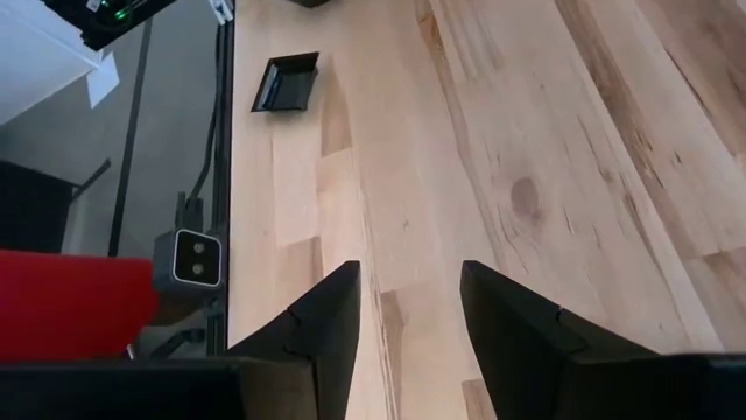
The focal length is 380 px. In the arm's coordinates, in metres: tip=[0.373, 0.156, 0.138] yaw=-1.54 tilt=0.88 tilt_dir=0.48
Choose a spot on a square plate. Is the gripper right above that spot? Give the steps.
Square plate: at (286, 82)
Going straight down, the gripper lands at: (508, 325)
Error right in the image ≈ -0.177 m
Error up in the image ≈ 0.233 m
Image right, in the arm's axes = (cos(yaw), sin(yaw)) = (cos(-1.54), sin(-1.54)) = (0.031, -1.000)
Image up, in the arm's axes = (-sin(yaw), cos(yaw)) = (1.000, 0.031)
Move = error right · image right + error up · image up = -0.177 · (0.031, -1.000) + 0.233 · (1.000, 0.031) = (0.228, 0.184) m
Target = tip + move = (0.373, 0.156) + (0.228, 0.184) = (0.601, 0.340) m
Length of the move = √(0.228² + 0.184²) = 0.293 m
Lined up (within 0.02 m)? 0.293 ≥ 0.02, so no
